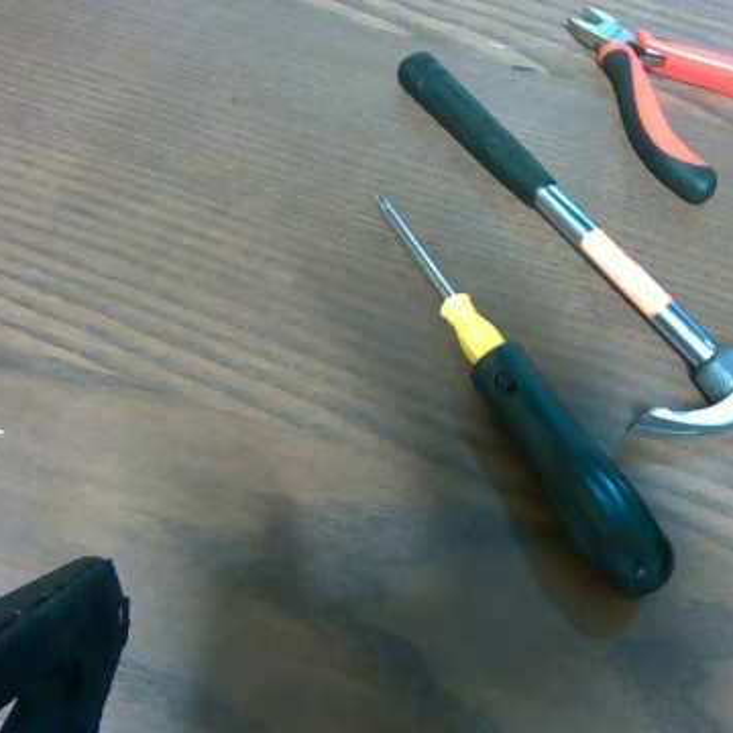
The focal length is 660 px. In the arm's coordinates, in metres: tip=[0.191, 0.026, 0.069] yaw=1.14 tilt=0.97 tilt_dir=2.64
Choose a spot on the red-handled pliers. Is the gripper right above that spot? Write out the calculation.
Red-handled pliers: pixel (632, 51)
Going straight down, the gripper lands at: (411, 657)
Offset right in the picture ≈ 0.080 m
Offset up in the picture ≈ 0.227 m
Picture right, in the arm's axes = (cos(yaw), sin(yaw)) = (cos(1.14), sin(1.14)) = (0.418, 0.909)
Picture up, in the arm's axes = (-sin(yaw), cos(yaw)) = (-0.909, 0.418)
Move = offset right · picture right + offset up · picture up = 0.080 · (0.418, 0.909) + 0.227 · (-0.909, 0.418) = (-0.173, 0.168) m
New position = tip + move = (0.191, 0.026) + (-0.173, 0.168) = (0.018, 0.194) m
Length of the move = √((-0.173)² + 0.168²) = 0.241 m
Lined up (within 0.02 m)? 0.241 ≥ 0.02, so no
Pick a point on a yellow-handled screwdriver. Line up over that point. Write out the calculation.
Yellow-handled screwdriver: pixel (599, 508)
Going straight down, the gripper lands at: (411, 657)
Offset right in the picture ≈ 0.045 m
Offset up in the picture ≈ 0.035 m
Picture right, in the arm's axes = (cos(yaw), sin(yaw)) = (cos(1.14), sin(1.14)) = (0.418, 0.909)
Picture up, in the arm's axes = (-sin(yaw), cos(yaw)) = (-0.909, 0.418)
Move = offset right · picture right + offset up · picture up = 0.045 · (0.418, 0.909) + 0.035 · (-0.909, 0.418) = (-0.013, 0.056) m
New position = tip + move = (0.191, 0.026) + (-0.013, 0.056) = (0.178, 0.082) m
Length of the move = √((-0.013)² + 0.056²) = 0.057 m
Already lined up (within 0.02 m)? 0.057 ≥ 0.02, so no
